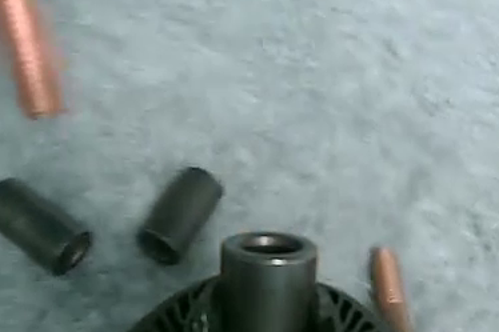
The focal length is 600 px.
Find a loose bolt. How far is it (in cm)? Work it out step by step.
Location: (390, 292)
Opposite edges: (372, 301), (405, 294)
Size in pixels = sqrt((405 - 372)^2 + (301 - 294)^2) = 34 px
Actual size: about 1.2 cm
Depth = focal length * actual size / size in pixels = 600 * 1.2 / 34 = 21.2 cm
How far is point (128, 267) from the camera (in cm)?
20.4
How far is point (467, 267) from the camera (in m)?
0.24
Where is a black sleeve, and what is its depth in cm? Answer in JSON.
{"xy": [267, 322], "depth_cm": 11.3}
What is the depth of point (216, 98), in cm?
26.2
